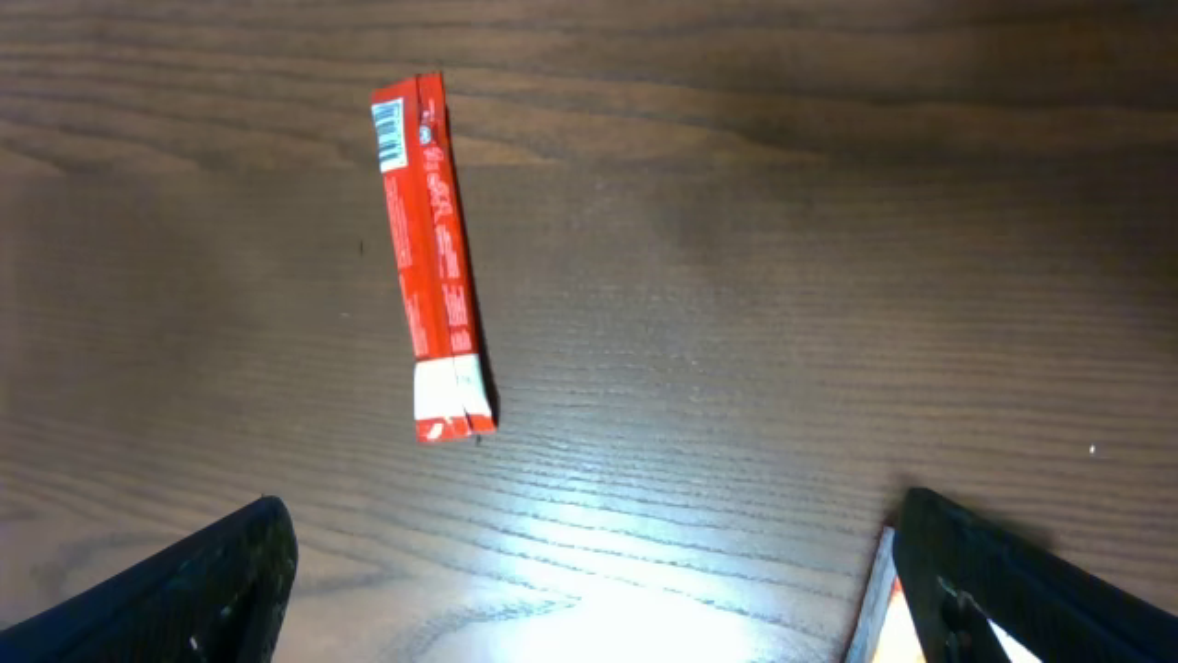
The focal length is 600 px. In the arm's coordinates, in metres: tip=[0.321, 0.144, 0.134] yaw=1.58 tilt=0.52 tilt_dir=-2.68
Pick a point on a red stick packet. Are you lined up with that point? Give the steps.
Red stick packet: at (451, 404)
Where the gripper would land: (674, 430)
Gap right in the picture ≈ -0.093 m
Gap up in the picture ≈ 0.008 m
Picture right, in the arm's axes = (cos(yaw), sin(yaw)) = (cos(1.58), sin(1.58)) = (-0.009, 1.000)
Picture up, in the arm's axes = (-sin(yaw), cos(yaw)) = (-1.000, -0.009)
Move = gap right × picture right + gap up × picture up = -0.093 × (-0.009, 1.000) + 0.008 × (-1.000, -0.009) = (-0.007, -0.093) m
New position = tip + move = (0.321, 0.144) + (-0.007, -0.093) = (0.314, 0.051) m
Distance to move = √((-0.007)² + (-0.093)²) = 0.093 m
Lined up (within 0.02 m)? 0.093 ≥ 0.02, so no
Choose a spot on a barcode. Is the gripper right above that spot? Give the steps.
Barcode: at (387, 111)
Where the gripper would land: (674, 430)
Gap right in the picture ≈ -0.124 m
Gap up in the picture ≈ 0.135 m
Picture right, in the arm's axes = (cos(yaw), sin(yaw)) = (cos(1.58), sin(1.58)) = (-0.009, 1.000)
Picture up, in the arm's axes = (-sin(yaw), cos(yaw)) = (-1.000, -0.009)
Move = gap right × picture right + gap up × picture up = -0.124 × (-0.009, 1.000) + 0.135 × (-1.000, -0.009) = (-0.134, -0.125) m
New position = tip + move = (0.321, 0.144) + (-0.134, -0.125) = (0.187, 0.019) m
Distance to move = √((-0.134)² + (-0.125)²) = 0.183 m
Lined up (within 0.02 m)? 0.183 ≥ 0.02, so no
